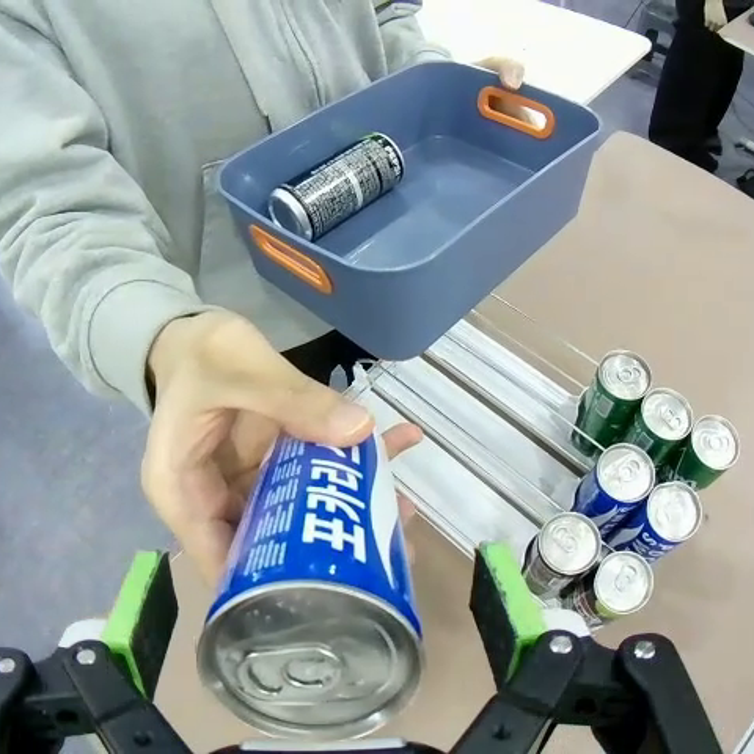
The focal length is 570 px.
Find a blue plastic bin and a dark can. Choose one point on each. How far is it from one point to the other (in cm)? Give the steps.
Blue plastic bin: at (379, 281), depth ≈ 32.1 cm
Dark can: at (327, 195), depth ≈ 43.9 cm
Offset across the image ≈ 9.7 cm
Depth offset = 43.9 - 32.1 = 11.8 cm
Distance = √(offset across the image² + depth offset²) = √(9.7² + 11.8²) = 15.3 cm
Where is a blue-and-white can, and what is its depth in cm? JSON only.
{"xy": [616, 486], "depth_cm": 40.6}
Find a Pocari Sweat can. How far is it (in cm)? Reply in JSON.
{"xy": [310, 651], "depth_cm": 11.0}
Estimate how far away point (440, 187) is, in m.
0.491
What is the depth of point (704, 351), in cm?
59.9
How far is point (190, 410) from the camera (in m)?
0.231
